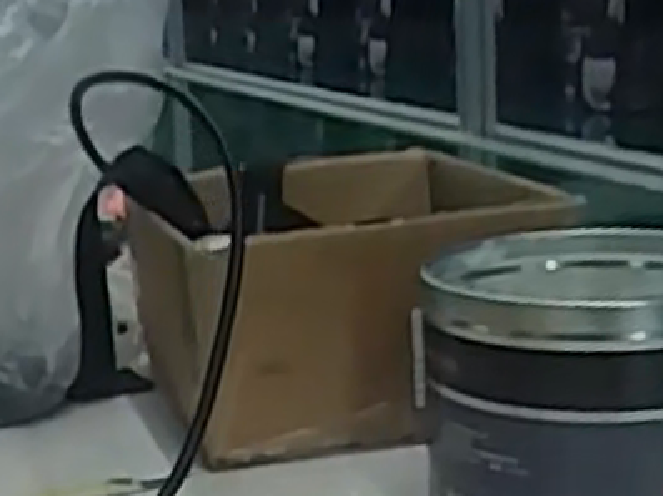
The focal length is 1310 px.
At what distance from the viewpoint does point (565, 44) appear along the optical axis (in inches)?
80.80

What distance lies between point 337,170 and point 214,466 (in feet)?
0.780

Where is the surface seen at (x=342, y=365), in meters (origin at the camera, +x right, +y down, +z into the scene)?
(0.005, 0.053, 0.588)

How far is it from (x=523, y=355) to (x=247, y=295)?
16.5 centimetres

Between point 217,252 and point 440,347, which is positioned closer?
point 440,347

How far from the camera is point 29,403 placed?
2.160 ft

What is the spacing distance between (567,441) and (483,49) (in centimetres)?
203.1

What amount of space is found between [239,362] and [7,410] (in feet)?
0.475

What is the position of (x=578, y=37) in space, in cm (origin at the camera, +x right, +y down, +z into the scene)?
(37.8, -32.1, 203.1)

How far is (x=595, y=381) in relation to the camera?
445 millimetres

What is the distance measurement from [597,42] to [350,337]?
1.533m

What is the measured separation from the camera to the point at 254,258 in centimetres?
57.0

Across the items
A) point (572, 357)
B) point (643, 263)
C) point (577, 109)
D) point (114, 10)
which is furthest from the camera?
point (577, 109)

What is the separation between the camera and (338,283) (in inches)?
22.94

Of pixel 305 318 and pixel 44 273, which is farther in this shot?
pixel 44 273

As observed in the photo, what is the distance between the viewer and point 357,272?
22.92 inches

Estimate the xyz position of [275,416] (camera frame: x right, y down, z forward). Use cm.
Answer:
(-2.5, 7.6, 58.4)

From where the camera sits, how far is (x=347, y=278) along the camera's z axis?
583 millimetres

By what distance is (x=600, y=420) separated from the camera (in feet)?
1.470

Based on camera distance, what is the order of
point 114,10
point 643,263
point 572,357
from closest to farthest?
1. point 572,357
2. point 643,263
3. point 114,10

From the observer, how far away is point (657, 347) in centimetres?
44.0

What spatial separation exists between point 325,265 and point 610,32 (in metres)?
1.544
